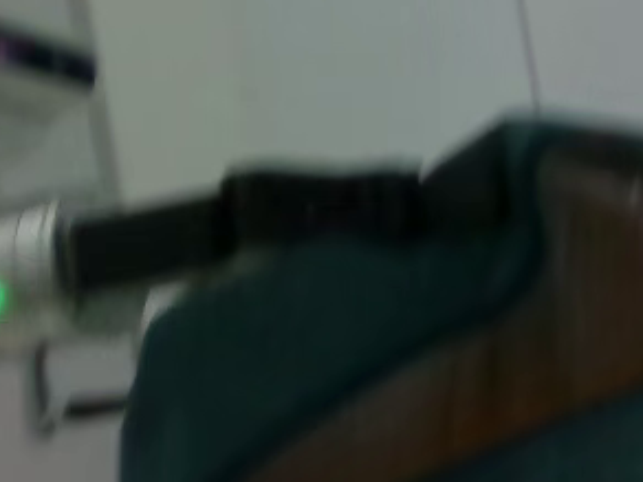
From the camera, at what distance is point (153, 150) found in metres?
1.268

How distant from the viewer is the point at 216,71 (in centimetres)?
110.2

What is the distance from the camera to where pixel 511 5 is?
74.4cm

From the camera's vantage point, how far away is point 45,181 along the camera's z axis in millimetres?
1355

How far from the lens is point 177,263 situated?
42.5cm

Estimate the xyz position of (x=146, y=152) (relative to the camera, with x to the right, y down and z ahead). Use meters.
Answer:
(-0.170, -0.086, 1.288)

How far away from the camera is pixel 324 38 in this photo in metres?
0.932

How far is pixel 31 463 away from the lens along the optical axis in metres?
1.447

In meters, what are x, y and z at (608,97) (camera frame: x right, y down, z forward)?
(0.147, -0.074, 0.690)

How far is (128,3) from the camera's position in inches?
48.93

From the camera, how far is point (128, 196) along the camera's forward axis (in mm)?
1357
